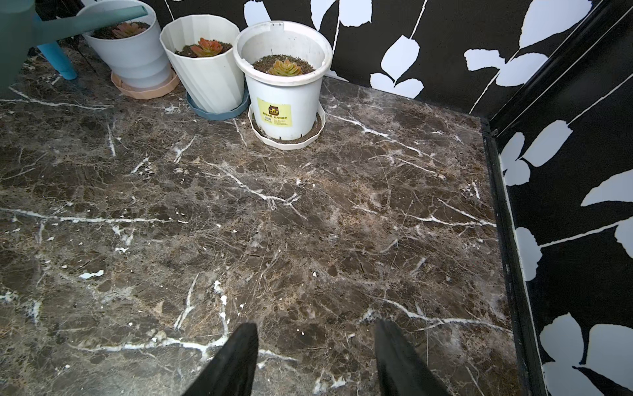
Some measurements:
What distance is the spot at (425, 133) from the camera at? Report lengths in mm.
530mm
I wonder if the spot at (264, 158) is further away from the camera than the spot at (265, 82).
Yes
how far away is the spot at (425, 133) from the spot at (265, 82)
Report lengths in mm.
388mm
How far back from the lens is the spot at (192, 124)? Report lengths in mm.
468mm
